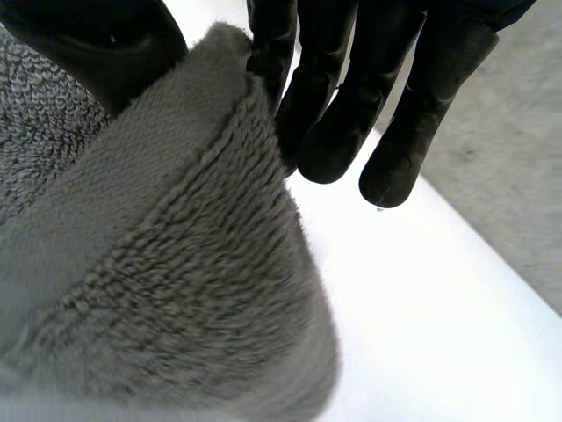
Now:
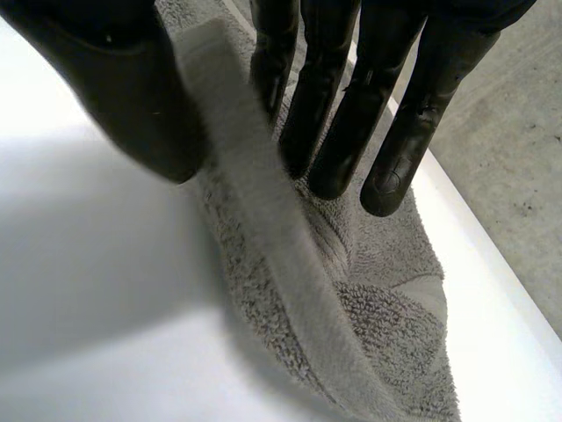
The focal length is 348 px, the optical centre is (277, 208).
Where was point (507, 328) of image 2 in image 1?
[455, 293]
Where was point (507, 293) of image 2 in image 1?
[457, 250]
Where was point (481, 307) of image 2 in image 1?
[421, 279]
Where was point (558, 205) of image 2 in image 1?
[497, 143]
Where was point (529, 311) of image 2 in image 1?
[487, 262]
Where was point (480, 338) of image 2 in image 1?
[419, 317]
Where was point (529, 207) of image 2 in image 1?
[468, 151]
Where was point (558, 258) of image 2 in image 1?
[507, 199]
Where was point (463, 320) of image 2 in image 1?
[396, 304]
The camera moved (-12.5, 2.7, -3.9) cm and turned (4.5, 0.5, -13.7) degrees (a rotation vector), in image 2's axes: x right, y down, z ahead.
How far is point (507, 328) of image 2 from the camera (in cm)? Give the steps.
Match in image 1: (455, 293)
Lens distortion: small
With the camera's turn undone = (455, 293) rotated by (-4.5, -0.5, 13.7) degrees = (427, 363)
Parallax in x = 427 - 507 = -80 px
Pixels from centre = 427 - 277 = 150 px
Depth = (focal length * move right - pixels from centre * move ahead) / parallax = (348 * (-12.5) - 150 * (-3.9)) / (-80) = (-4350 - (-585)) / (-80) = -3765 / (-80) = 47.1 cm
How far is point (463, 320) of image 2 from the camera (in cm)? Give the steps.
Match in image 1: (396, 304)
Lens distortion: small
With the camera's turn undone = (396, 304) rotated by (-4.5, -0.5, 13.7) degrees = (366, 360)
Parallax in x = 366 - 463 = -97 px
Pixels from centre = 366 - 277 = 89 px
Depth = (focal length * move right - pixels from centre * move ahead) / parallax = (348 * (-12.5) - 89 * (-3.9)) / (-97) = (-4350 - (-347.1)) / (-97) = -4002.9 / (-97) = 41.3 cm
